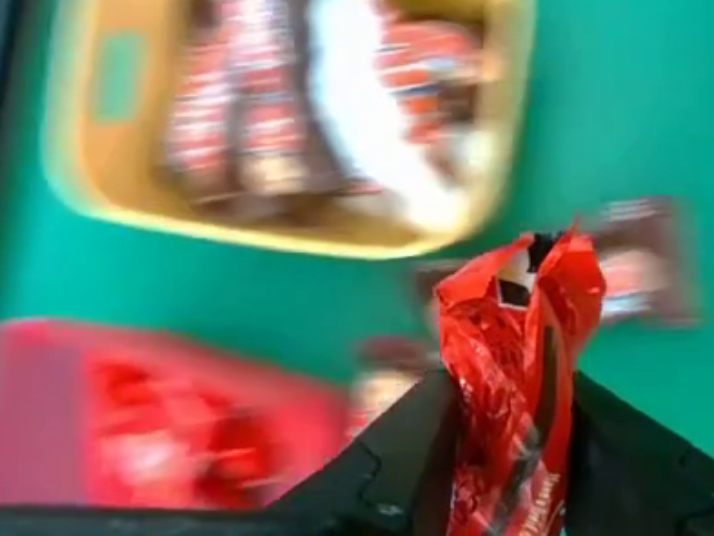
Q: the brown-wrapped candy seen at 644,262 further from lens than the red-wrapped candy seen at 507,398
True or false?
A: True
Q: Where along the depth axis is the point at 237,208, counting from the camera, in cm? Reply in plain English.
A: In this image, the depth of the point at 237,208 is roughly 21.5 centimetres.
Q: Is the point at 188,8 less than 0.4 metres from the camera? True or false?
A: True
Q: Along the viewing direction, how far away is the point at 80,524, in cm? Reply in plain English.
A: The depth of the point at 80,524 is 3.7 centimetres.
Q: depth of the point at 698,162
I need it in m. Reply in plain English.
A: Seen from the camera, the point at 698,162 lies at a depth of 0.191 metres.
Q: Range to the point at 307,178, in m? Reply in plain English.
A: From the lens, the point at 307,178 is about 0.203 metres away.
